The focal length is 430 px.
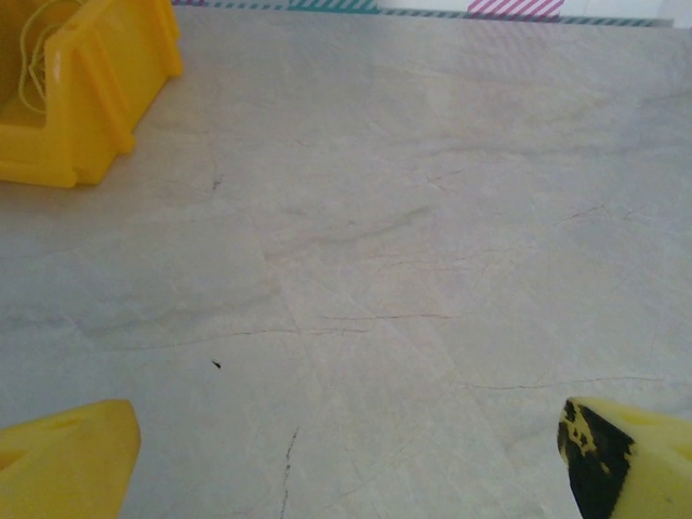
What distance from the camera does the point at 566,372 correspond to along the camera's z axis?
0.183 metres

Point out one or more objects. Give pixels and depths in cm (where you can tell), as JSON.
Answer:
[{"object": "thin yellowish cable", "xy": [35, 51]}, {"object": "yellow bin", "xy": [102, 102], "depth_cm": 23.1}]

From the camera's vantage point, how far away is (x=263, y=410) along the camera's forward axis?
17.2 centimetres

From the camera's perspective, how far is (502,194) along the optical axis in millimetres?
249

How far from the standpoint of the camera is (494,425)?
0.169 metres

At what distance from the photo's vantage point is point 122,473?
0.089m

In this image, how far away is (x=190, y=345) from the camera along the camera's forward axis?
19.0cm

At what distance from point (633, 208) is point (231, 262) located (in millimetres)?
227

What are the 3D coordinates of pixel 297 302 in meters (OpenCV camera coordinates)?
(-0.021, 0.020, 0.203)

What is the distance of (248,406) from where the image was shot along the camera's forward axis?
0.570 feet

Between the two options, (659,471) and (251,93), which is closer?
(659,471)

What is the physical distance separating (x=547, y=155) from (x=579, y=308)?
11.5 cm

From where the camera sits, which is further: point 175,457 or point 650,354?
point 650,354

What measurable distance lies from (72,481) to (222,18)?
16.17 inches

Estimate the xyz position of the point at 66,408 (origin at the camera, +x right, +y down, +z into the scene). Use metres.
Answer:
(-0.113, 0.060, 0.173)

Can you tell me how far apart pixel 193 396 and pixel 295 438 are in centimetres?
4.7

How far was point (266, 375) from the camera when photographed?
18.1cm

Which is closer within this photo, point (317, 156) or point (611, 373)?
point (611, 373)
